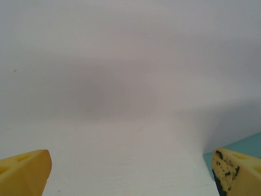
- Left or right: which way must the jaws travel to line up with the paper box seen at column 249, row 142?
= right
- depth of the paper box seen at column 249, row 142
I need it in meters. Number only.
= 0.276
